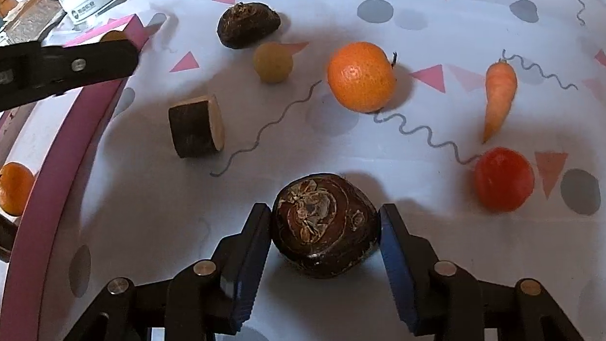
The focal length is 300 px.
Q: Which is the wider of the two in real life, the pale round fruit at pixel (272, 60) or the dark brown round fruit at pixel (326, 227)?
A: dark brown round fruit
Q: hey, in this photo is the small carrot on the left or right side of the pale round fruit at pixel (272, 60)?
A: right
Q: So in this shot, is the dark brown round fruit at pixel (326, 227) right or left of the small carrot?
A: left
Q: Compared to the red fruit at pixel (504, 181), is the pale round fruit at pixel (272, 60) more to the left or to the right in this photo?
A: left
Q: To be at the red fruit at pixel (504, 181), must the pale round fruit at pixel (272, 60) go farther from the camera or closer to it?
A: closer
